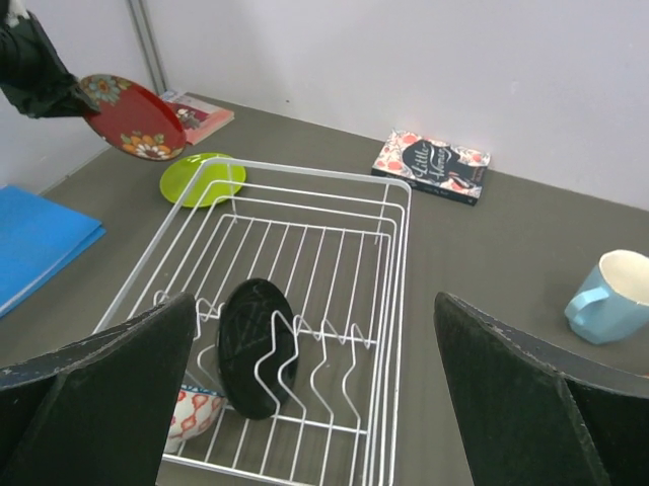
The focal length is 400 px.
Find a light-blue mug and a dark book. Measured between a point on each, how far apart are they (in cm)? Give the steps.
Light-blue mug: pixel (606, 311), depth ≈ 46.9 cm
Dark book: pixel (438, 167), depth ≈ 74.0 cm
Offset in the image plane ≈ 25.7 cm
Depth offset = 74.0 − 46.9 = 27.1 cm
Total distance = √(offset in the image plane² + depth offset²) = √(25.7² + 27.1²) = 37.3 cm
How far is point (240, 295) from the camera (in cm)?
42.1
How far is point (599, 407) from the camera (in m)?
0.061
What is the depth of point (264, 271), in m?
0.593
